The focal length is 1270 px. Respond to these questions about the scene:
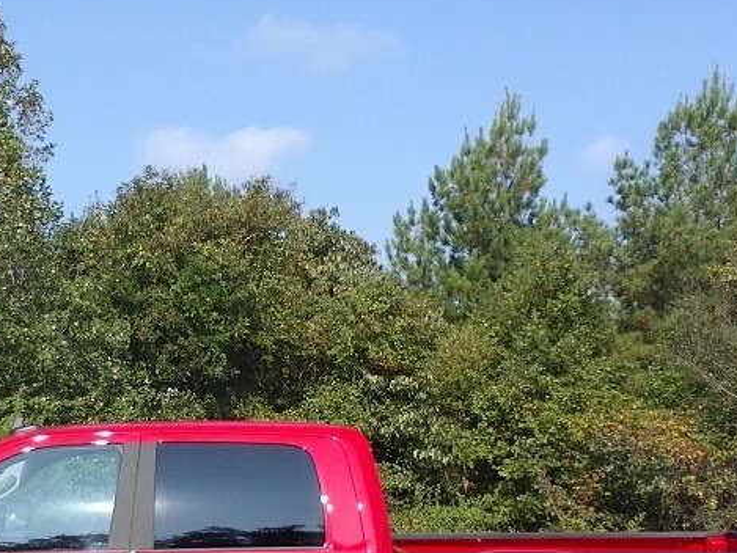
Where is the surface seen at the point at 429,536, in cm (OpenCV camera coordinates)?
(31, 133, 654)

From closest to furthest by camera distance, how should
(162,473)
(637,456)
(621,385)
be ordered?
(162,473) < (637,456) < (621,385)

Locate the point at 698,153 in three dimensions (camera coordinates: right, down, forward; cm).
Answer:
(852, -318, 3492)

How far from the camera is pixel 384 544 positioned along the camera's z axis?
16.5 ft

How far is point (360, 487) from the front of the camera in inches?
203

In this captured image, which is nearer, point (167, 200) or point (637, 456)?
point (637, 456)

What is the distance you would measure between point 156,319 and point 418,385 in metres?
3.87

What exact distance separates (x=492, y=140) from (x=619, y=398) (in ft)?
56.6

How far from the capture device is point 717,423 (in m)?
19.0

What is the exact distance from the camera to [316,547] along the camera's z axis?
503 centimetres

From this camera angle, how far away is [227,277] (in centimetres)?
1824

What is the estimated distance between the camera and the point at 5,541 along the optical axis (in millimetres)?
4914

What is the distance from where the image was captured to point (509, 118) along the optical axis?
116 feet

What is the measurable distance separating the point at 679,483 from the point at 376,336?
15.8 feet

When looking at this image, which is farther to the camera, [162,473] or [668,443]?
[668,443]

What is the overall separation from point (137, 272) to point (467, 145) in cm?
1861

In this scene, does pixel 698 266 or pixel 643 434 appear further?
pixel 698 266

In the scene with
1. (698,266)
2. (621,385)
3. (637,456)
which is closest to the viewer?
(637,456)

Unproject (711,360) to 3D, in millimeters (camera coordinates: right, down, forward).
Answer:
(5006, 1264, 19561)

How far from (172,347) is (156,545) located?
1323 cm

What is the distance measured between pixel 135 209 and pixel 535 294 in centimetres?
692

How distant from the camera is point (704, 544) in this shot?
628 centimetres

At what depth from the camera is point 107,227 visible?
22034 millimetres
